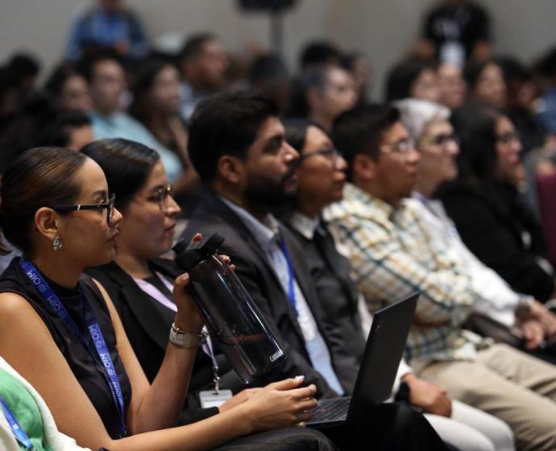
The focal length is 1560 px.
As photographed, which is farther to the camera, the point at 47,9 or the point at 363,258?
the point at 47,9

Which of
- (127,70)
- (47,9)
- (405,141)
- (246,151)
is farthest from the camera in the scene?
(47,9)

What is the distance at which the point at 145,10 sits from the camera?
1364cm

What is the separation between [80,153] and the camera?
11.2ft

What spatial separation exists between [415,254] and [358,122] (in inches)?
22.3

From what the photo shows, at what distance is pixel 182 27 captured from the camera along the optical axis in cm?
1407

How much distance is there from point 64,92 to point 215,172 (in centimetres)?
375

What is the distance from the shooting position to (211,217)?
14.7ft

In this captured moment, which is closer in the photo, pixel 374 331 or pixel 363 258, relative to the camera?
pixel 374 331

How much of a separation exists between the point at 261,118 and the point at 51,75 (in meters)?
4.90

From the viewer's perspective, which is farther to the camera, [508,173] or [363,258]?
[508,173]

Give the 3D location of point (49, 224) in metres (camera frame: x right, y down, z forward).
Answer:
(-0.48, 0.00, 3.26)

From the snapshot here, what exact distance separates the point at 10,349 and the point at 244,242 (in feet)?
4.56

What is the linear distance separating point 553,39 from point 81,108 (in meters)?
7.34

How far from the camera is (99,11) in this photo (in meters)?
12.1

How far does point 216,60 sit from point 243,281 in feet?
21.4

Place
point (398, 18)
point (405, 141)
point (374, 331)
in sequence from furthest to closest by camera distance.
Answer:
point (398, 18) > point (405, 141) > point (374, 331)

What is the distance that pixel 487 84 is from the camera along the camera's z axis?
10474 millimetres

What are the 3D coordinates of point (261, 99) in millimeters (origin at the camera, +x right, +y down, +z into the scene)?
(-51, -388, 4795)

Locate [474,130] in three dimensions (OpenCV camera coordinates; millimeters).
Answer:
(873, -425, 6943)

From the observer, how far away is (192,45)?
35.2ft

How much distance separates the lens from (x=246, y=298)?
3.40 metres

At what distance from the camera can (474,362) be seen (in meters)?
5.29
